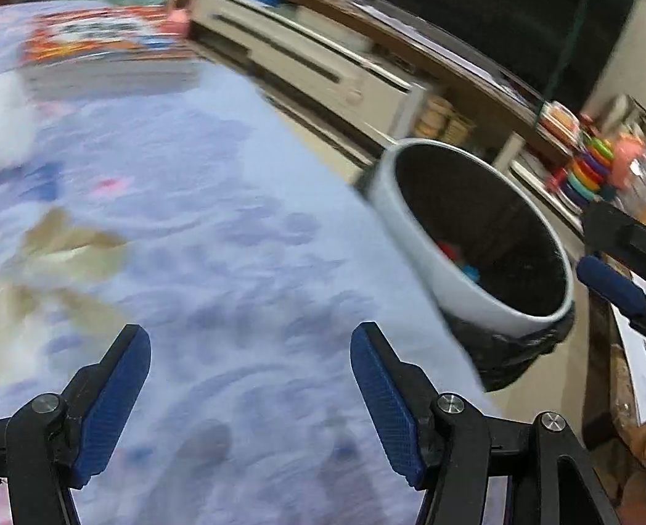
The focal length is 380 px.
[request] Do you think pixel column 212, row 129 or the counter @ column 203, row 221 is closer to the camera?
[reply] counter @ column 203, row 221
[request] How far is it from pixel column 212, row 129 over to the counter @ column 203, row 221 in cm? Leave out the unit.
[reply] 10.6
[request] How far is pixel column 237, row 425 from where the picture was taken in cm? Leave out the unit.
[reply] 14.8
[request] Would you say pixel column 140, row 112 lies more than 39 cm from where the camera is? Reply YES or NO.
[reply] NO
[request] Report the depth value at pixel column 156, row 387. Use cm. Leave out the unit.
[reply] 14.3
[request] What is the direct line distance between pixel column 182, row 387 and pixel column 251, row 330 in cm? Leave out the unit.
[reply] 4.4
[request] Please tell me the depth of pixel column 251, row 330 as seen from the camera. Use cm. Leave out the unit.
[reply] 17.8
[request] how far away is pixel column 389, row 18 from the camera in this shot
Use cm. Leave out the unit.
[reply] 113.9
